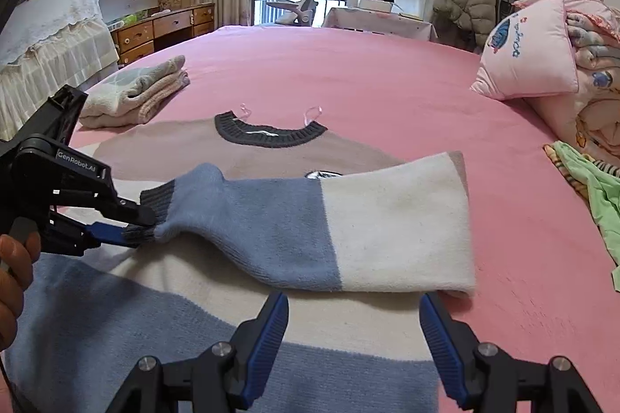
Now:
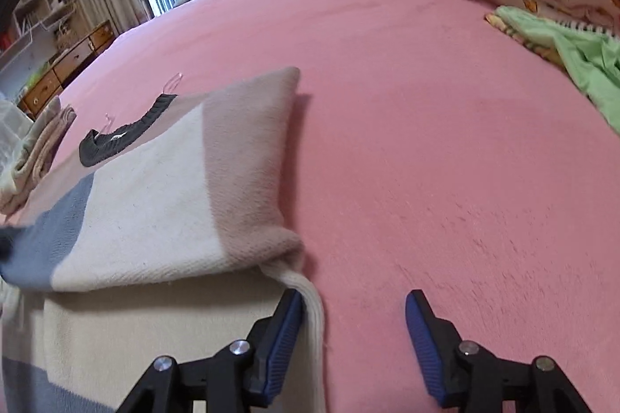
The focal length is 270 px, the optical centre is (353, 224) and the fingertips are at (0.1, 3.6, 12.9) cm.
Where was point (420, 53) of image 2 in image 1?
[497, 170]
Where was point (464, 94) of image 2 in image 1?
[520, 208]
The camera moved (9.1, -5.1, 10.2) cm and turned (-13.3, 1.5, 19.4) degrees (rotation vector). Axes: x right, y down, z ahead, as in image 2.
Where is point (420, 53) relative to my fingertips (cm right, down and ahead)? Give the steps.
Same point in image 1: (497, 170)
Lens distortion: too large to triangulate
Estimated depth ≈ 24.8 cm
Right of the camera ≈ 7.4 cm
Down from the camera ≈ -19.0 cm
From the fingertips = (right, down, depth) − fingertips = (7.4, -19.0, 24.8) − (0.1, 3.6, 12.9) = (7.3, -22.6, 11.9) cm
Would closing now pinch that exact spot? no
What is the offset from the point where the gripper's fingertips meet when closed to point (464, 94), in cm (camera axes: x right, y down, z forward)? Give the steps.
Same point in image 1: (520, 208)
Lens distortion: too large to triangulate
Estimated depth ≈ 20.4 cm
Right of the camera ≈ 9.7 cm
Down from the camera ≈ -11.6 cm
From the fingertips = (right, down, depth) − fingertips = (9.7, -11.6, 20.4) − (0.1, 3.6, 12.9) = (9.6, -15.2, 7.5) cm
Would closing now pinch that exact spot? no
